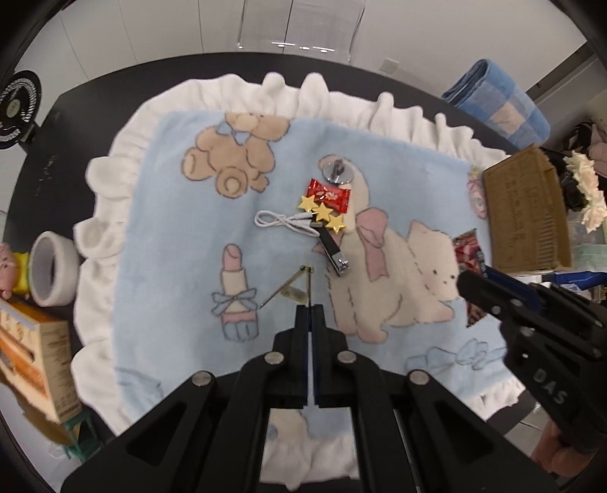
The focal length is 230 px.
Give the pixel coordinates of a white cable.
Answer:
(283, 222)

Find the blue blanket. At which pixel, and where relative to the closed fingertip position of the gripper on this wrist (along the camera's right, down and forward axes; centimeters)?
[171,228], offset (-14.9, -5.9, 8.9)

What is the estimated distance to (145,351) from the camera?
0.188 meters

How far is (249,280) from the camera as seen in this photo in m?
0.230

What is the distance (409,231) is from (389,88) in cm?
28.9

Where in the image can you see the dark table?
(68, 125)

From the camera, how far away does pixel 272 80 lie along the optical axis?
26.2cm

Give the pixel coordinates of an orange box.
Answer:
[36,364]

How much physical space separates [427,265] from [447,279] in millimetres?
42

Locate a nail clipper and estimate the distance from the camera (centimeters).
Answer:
[336, 256], 24.7 centimeters

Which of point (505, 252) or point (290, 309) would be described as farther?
point (505, 252)

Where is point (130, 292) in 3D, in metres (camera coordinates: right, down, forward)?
(-0.194, 0.045, 0.196)

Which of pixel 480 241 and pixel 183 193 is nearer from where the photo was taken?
pixel 183 193

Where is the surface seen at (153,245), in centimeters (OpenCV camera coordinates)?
(-16.9, -0.6, 21.1)

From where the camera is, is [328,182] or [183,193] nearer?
[183,193]

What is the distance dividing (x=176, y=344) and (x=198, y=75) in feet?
1.320

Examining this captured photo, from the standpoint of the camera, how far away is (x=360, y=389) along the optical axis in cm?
6.3

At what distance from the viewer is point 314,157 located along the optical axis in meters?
0.270

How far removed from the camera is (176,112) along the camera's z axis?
0.238m

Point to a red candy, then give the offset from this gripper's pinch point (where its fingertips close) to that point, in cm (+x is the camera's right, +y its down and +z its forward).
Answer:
(329, 194), offset (2.3, -9.8, 12.6)

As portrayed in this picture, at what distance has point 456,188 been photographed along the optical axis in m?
0.317

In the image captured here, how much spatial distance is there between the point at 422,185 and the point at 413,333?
0.675 feet

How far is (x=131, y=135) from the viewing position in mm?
228
